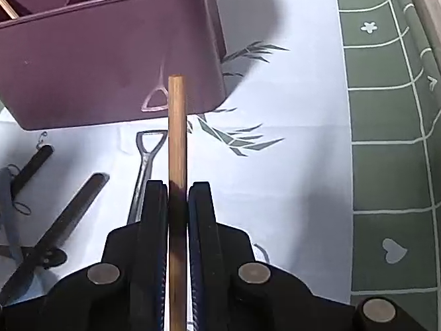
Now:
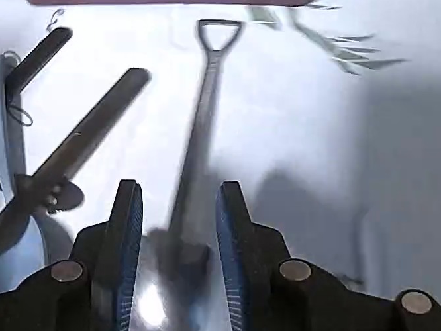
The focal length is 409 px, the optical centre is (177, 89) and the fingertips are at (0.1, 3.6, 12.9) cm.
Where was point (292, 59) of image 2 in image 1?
[200, 151]
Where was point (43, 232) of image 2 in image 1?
[42, 282]
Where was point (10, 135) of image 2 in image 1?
[17, 221]
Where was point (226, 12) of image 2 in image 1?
[156, 124]
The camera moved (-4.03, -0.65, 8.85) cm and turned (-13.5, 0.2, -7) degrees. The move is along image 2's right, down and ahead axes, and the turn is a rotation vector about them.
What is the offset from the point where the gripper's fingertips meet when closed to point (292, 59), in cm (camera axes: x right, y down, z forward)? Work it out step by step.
Same point in image 1: (200, 151)
Lens distortion: small
Corrected for the turn = (200, 151) rotated by (13.5, -0.2, 7) degrees = (197, 57)
Disparity in x = 197 - 292 = -95 px
Pixels from centre = 197 - 177 = 20 px
Depth = (focal length * move right - pixels from centre * move ahead) / disparity = (409 * (-4.03) - 20 * 8.85) / (-95) = (-1648.27 - 177) / (-95) = -1825.27 / (-95) = 19.2 cm
Right of the camera ≈ 5.6 cm
Down from the camera ≈ -1.4 cm
From the fingertips = (right, down, depth) - fingertips = (5.6, -1.4, 19.2) - (0.1, 3.6, 12.9) = (5.5, -5.0, 6.3) cm
Between the fingers? no
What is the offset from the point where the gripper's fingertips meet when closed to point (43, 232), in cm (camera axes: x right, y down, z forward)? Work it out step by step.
Same point in image 1: (42, 282)
Lens distortion: too large to triangulate
Depth ≈ 15.8 cm
Right of the camera ≈ -5.7 cm
Down from the camera ≈ 6.0 cm
From the fingertips = (right, down, depth) - fingertips = (-5.7, 6.0, 15.8) - (0.1, 3.6, 12.9) = (-5.8, 2.4, 2.9) cm
Between the fingers? no
